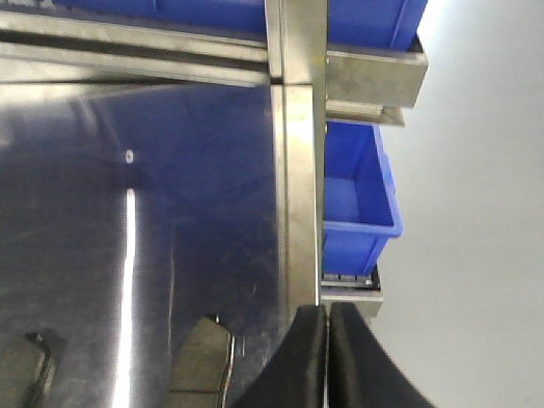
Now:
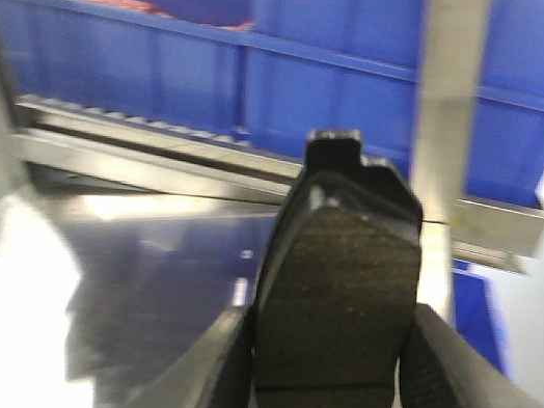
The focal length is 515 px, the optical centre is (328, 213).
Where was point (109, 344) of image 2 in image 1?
out of view
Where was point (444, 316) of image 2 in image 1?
[314, 203]
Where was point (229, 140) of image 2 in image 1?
[29, 1]
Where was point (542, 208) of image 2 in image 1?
[420, 50]
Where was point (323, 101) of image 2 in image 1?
out of view
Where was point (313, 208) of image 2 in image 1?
moved
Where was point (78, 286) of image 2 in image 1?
out of view
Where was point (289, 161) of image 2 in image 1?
[109, 22]
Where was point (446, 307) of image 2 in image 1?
[317, 192]
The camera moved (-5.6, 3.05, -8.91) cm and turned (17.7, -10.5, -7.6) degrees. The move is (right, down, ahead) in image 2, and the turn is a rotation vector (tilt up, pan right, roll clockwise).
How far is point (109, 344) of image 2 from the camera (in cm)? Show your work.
Match in image 1: out of view, so can't triangulate
Depth ≈ 48.2 cm
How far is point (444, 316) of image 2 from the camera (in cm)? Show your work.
Match in image 1: (314, 203)
Lens distortion: small
With the camera's turn undone = (314, 203) rotated by (-17.7, 10.5, 7.6) degrees = (401, 372)
Parallax in y = 372 - 316 = 56 px
Pixels from centre = 372 - 213 = 159 px
Depth = (focal length · move down - pixels from centre · move ahead) / parallax = (515 · 3.05 - 159 · (-8.91)) / 56 = (1570.75 - (-1416.69)) / 56 = 2987.44 / 56 = 53.3 cm
